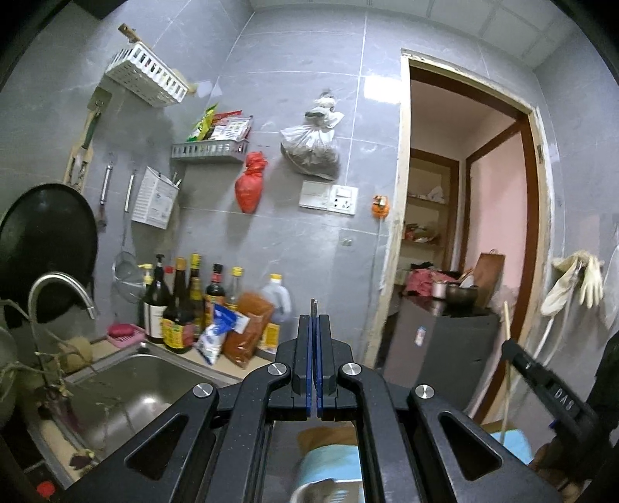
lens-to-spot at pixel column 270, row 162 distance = 72.9 cm
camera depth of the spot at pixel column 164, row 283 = 60.2 cm
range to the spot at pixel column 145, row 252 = 63.9 cm
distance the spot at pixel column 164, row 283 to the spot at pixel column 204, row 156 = 41.2 cm
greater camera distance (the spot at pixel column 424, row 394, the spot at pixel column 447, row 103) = the spot at pixel column 447, row 103
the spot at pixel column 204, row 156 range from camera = 64.8 cm
